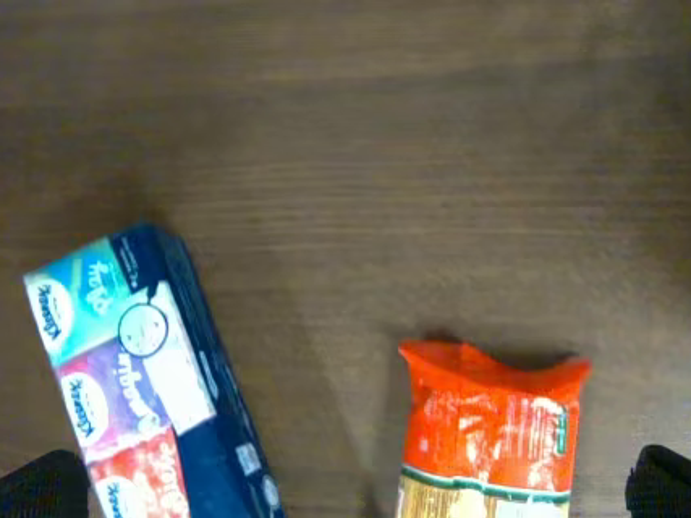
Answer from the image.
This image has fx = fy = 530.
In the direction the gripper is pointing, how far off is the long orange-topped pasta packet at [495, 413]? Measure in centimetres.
The long orange-topped pasta packet: 13.0 cm.

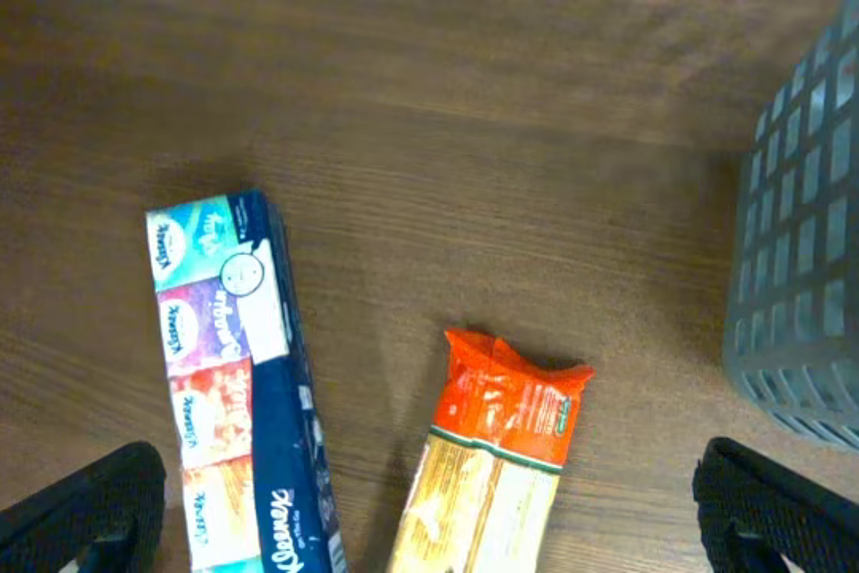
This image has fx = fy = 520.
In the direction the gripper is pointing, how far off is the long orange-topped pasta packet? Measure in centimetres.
The long orange-topped pasta packet: 15.8 cm.

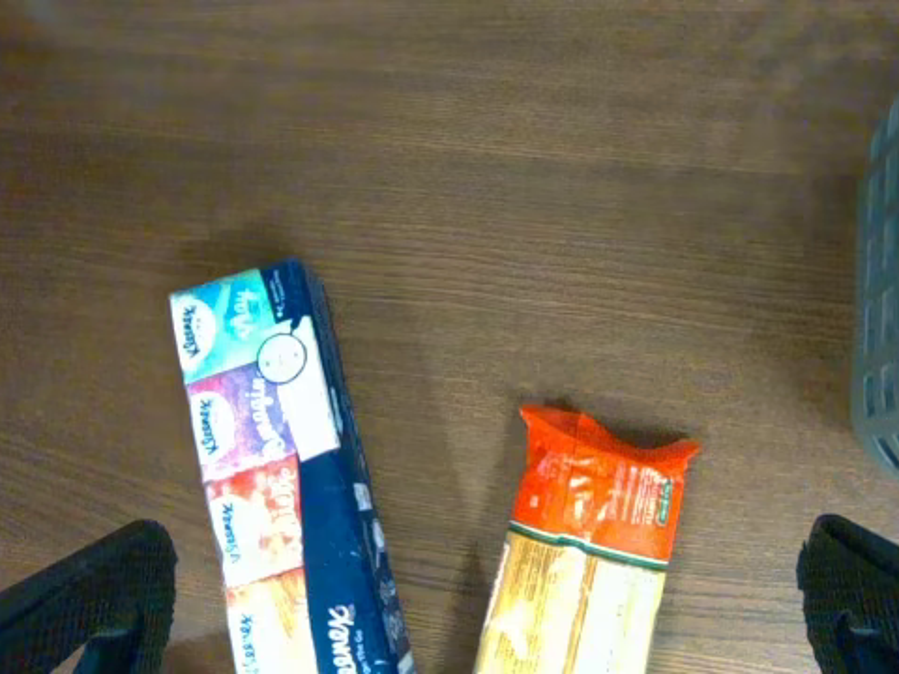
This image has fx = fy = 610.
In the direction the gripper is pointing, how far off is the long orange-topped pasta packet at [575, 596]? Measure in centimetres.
The long orange-topped pasta packet: 14.2 cm.

